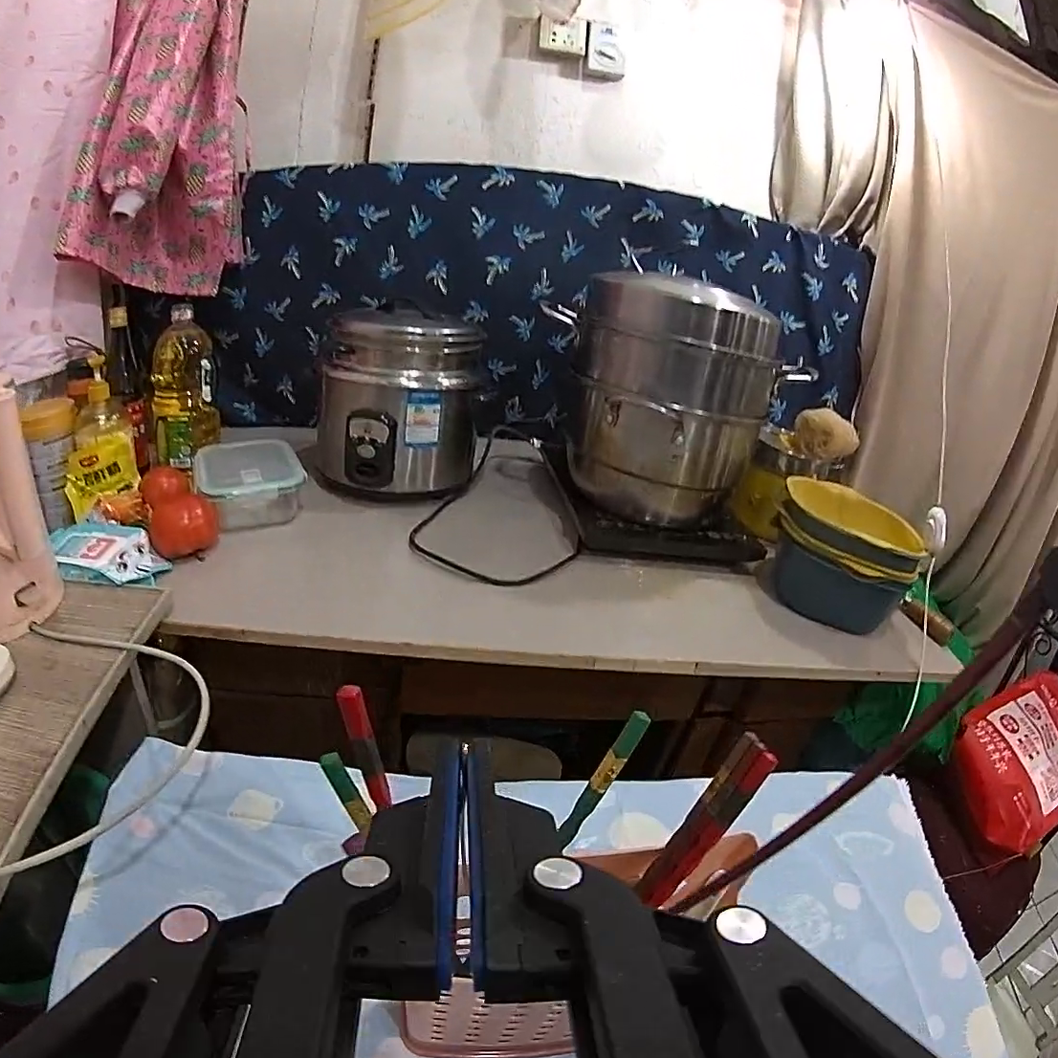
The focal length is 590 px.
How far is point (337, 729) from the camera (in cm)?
80.2
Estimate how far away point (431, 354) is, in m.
0.74
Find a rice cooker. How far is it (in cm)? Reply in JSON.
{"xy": [401, 417], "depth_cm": 75.6}
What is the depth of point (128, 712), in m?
0.59
